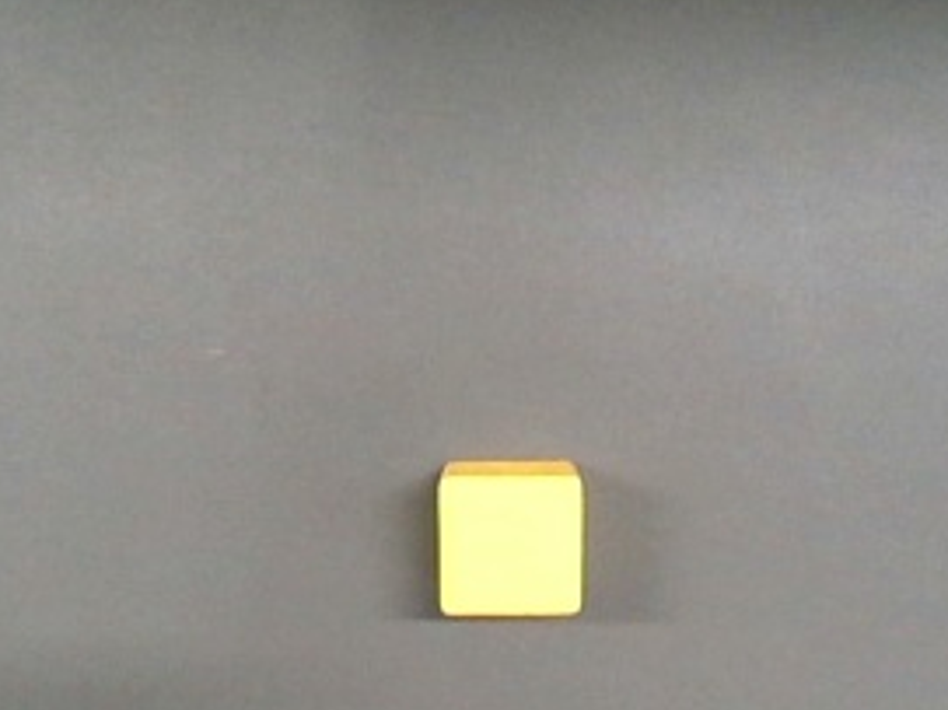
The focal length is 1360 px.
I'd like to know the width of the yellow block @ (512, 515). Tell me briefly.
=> Something like 50 millimeters.
